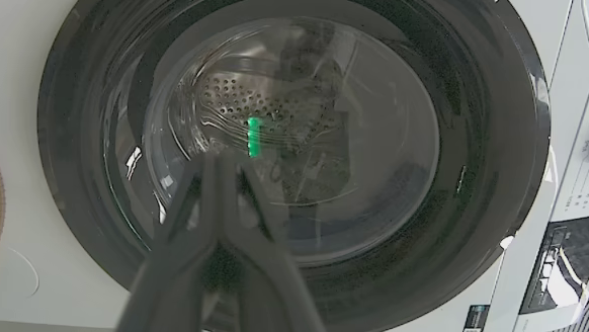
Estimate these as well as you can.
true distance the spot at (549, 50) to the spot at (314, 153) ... 237 millimeters
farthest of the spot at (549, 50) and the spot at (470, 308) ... the spot at (470, 308)
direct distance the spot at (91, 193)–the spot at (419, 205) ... 324 millimeters
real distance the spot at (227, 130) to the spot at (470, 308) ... 351 millimeters
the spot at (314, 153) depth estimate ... 544 millimeters
